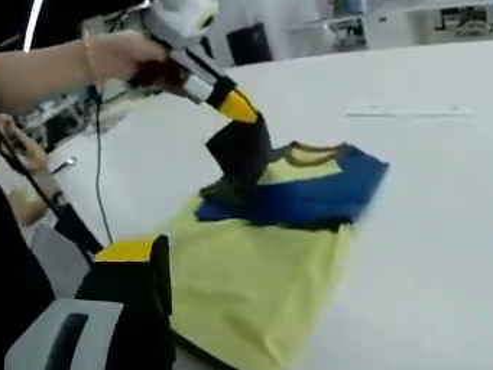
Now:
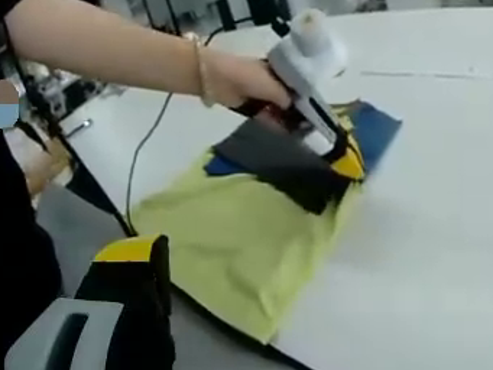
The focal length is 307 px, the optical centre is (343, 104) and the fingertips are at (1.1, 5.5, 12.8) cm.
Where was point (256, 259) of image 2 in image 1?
[256, 303]
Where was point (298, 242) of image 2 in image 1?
[297, 284]
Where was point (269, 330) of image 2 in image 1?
out of view
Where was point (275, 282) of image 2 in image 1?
[278, 326]
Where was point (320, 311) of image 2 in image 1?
[325, 351]
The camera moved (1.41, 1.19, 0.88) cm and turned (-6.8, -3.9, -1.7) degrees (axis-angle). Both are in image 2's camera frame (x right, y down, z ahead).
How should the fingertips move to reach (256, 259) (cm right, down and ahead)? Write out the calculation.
Match in image 1: (256, 303)
Lens distortion: too large to triangulate
Estimated depth ≈ 30.8 cm
Right of the camera ≈ -9.9 cm
Down from the camera ≈ 17.6 cm
Offset = (right, down, depth) - fingertips = (-9.9, 17.6, 30.8) - (1.1, 5.5, 12.8) = (-11.0, 12.1, 18.0) cm
Between the fingers? no
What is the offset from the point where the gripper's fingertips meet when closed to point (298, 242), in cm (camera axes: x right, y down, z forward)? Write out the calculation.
Match in image 1: (297, 284)
Lens distortion: too large to triangulate
Estimated depth ≈ 32.3 cm
Right of the camera ≈ -5.2 cm
Down from the camera ≈ 15.7 cm
Offset = (right, down, depth) - fingertips = (-5.2, 15.7, 32.3) - (1.1, 5.5, 12.8) = (-6.3, 10.2, 19.5) cm
Between the fingers? no
